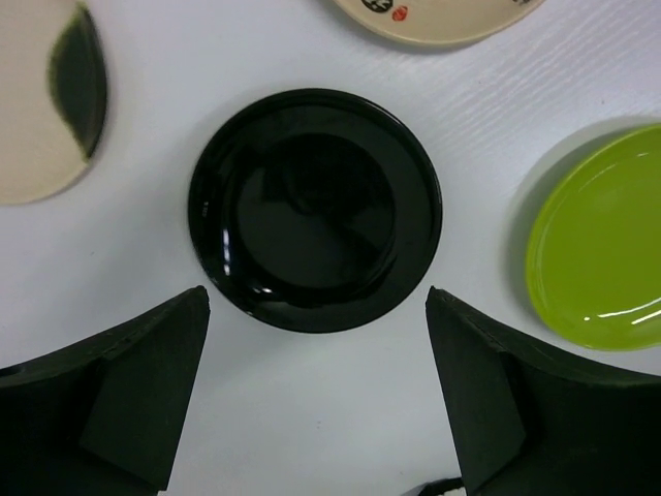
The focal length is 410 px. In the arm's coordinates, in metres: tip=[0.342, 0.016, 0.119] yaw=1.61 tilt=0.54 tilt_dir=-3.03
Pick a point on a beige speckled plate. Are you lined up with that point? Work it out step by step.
Beige speckled plate: at (432, 23)
Where the gripper would land: (330, 221)
Error right in the image ≈ 0.054 m
Error up in the image ≈ 0.108 m
Image right, in the arm's axes = (cos(yaw), sin(yaw)) = (cos(1.61), sin(1.61)) = (-0.039, 0.999)
Image up, in the arm's axes = (-sin(yaw), cos(yaw)) = (-0.999, -0.039)
Move = error right * image right + error up * image up = 0.054 * (-0.039, 0.999) + 0.108 * (-0.999, -0.039) = (-0.110, 0.050) m
New position = tip + move = (0.342, 0.016) + (-0.110, 0.050) = (0.232, 0.066) m
Length of the move = sqrt((-0.110)^2 + 0.050^2) = 0.121 m
Lined up (within 0.02 m)? 0.121 >= 0.02, so no
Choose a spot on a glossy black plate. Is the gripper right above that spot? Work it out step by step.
Glossy black plate: at (315, 211)
Where the gripper would land: (330, 221)
Error right in the image ≈ -0.009 m
Error up in the image ≈ 0.006 m
Image right, in the arm's axes = (cos(yaw), sin(yaw)) = (cos(1.61), sin(1.61)) = (-0.039, 0.999)
Image up, in the arm's axes = (-sin(yaw), cos(yaw)) = (-0.999, -0.039)
Move = error right * image right + error up * image up = -0.009 * (-0.039, 0.999) + 0.006 * (-0.999, -0.039) = (-0.006, -0.009) m
New position = tip + move = (0.342, 0.016) + (-0.006, -0.009) = (0.336, 0.007) m
Length of the move = sqrt((-0.006)^2 + (-0.009)^2) = 0.011 m
Lined up (within 0.02 m)? 0.011 < 0.02, so yes
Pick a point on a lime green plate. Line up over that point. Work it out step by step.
Lime green plate: at (593, 262)
Where the gripper would land: (330, 221)
Error right in the image ≈ 0.171 m
Error up in the image ≈ -0.030 m
Image right, in the arm's axes = (cos(yaw), sin(yaw)) = (cos(1.61), sin(1.61)) = (-0.039, 0.999)
Image up, in the arm's axes = (-sin(yaw), cos(yaw)) = (-0.999, -0.039)
Move = error right * image right + error up * image up = 0.171 * (-0.039, 0.999) + (-0.030) * (-0.999, -0.039) = (0.023, 0.172) m
New position = tip + move = (0.342, 0.016) + (0.023, 0.172) = (0.365, 0.188) m
Length of the move = sqrt(0.023^2 + 0.172^2) = 0.174 m
Lined up to begin with (within 0.02 m)? 0.174 >= 0.02, so no
